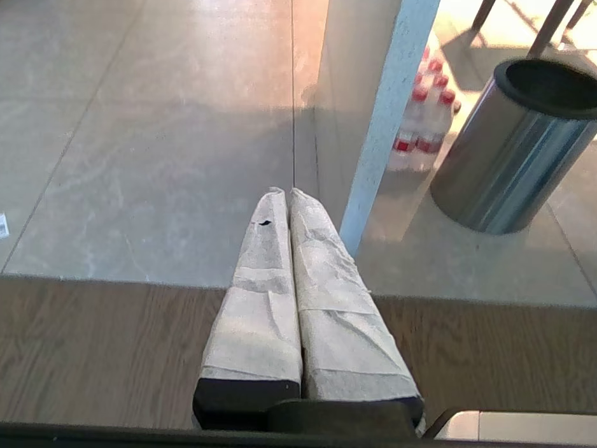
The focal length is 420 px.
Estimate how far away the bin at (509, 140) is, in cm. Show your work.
True size ≈ 21.5 cm
Endpoints: (468, 117), (565, 172)
Apparent size = √((565 − 468)² + (172 − 117)²) = 112 px
Distance from the camera = focal length × true size ÷ apparent size = 420 × 21.5 ÷ 112 = 80.6 cm
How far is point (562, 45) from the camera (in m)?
1.542
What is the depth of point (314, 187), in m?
1.059
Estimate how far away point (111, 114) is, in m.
1.252
